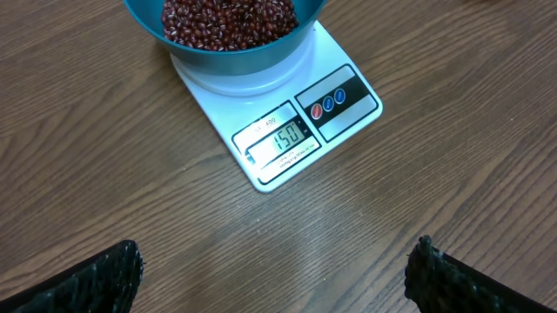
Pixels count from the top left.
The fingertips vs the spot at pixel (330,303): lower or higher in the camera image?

Higher

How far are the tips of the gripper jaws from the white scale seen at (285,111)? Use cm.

19.2 cm

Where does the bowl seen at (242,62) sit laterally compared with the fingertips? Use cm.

Left: 2.8 cm

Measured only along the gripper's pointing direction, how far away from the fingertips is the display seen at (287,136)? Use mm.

179 mm

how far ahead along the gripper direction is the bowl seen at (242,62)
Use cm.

15.2 cm

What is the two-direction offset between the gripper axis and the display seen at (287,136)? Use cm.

Right: 0.8 cm and down: 2.8 cm

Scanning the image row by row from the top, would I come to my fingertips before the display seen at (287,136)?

No

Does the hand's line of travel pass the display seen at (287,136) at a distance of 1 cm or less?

No

